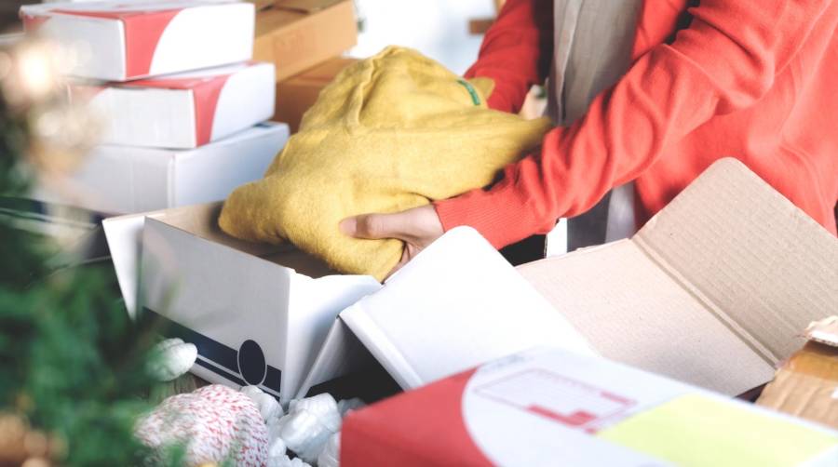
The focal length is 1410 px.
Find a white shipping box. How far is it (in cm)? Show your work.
Pixel: (230, 296)
Edges: (105, 233), (323, 339)
Apparent size = √((323 − 105)² + (339 − 233)²) = 242 px
Real size ≈ 19.6 cm
Depth = focal length × real size / apparent size = 1410 × 19.6 / 242 = 114.2 cm
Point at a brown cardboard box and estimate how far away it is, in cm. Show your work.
Pixel: (305, 90)
Edges: (274, 120), (342, 57)
Apparent size = √((342 − 274)² + (120 − 57)²) = 93 px
Real size ≈ 12.4 cm
Depth = focal length × real size / apparent size = 1410 × 12.4 / 93 = 188.0 cm
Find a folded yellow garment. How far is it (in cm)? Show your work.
Pixel: (378, 158)
Edges: (230, 233), (546, 119)
Apparent size = √((546 − 230)² + (233 − 119)²) = 336 px
Real size ≈ 29.6 cm
Depth = focal length × real size / apparent size = 1410 × 29.6 / 336 = 124.2 cm
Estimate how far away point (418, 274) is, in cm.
107.7
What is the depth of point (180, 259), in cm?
118.9
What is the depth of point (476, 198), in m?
1.230
